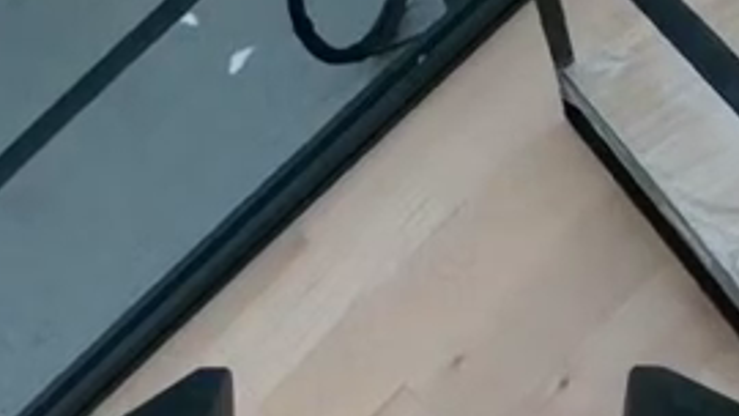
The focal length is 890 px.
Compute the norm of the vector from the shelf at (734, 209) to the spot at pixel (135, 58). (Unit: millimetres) 1573 mm
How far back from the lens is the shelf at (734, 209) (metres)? 0.375 m
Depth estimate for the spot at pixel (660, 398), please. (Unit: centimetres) 9.6 cm
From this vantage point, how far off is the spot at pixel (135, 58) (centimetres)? 178.9 cm
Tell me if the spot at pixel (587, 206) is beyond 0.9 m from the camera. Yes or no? No
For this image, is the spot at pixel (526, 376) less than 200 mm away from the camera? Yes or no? No
